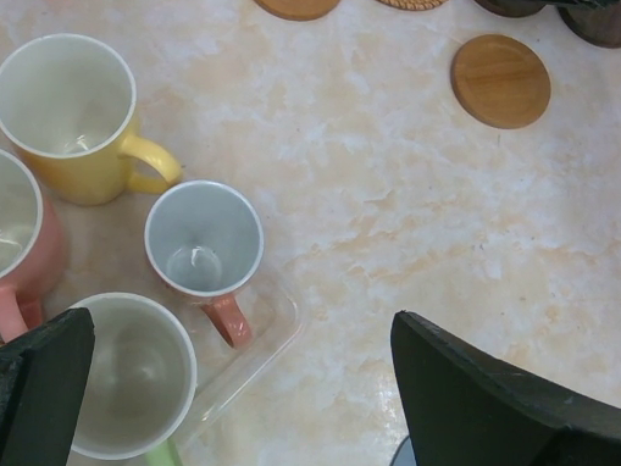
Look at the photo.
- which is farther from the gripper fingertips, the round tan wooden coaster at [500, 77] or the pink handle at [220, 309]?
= round tan wooden coaster
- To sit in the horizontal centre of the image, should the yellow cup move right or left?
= right
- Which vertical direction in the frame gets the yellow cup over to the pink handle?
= down
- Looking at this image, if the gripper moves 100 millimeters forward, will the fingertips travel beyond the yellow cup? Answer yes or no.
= no
